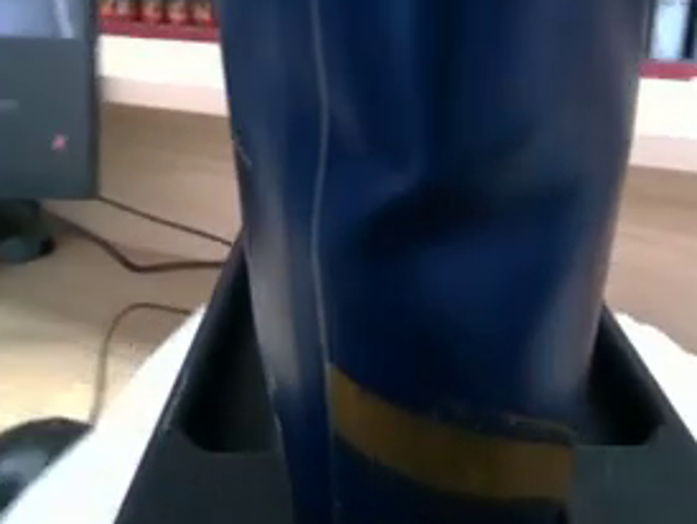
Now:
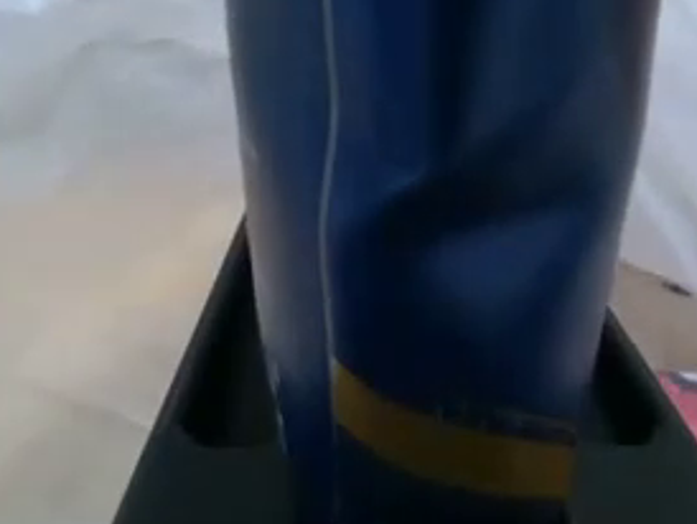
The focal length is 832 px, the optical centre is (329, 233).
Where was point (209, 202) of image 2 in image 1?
hidden
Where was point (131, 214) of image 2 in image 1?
hidden
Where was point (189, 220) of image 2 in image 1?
hidden
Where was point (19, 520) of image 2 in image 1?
out of view
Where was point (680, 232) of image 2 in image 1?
hidden
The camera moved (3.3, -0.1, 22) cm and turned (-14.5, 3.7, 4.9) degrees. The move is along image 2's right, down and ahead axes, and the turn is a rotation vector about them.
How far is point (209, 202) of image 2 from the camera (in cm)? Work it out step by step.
Match in image 1: hidden, so can't triangulate
Depth by eye ≈ 22.1 cm
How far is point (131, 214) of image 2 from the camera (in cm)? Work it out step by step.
Match in image 1: hidden, so can't triangulate
Depth by eye ≈ 20.7 cm
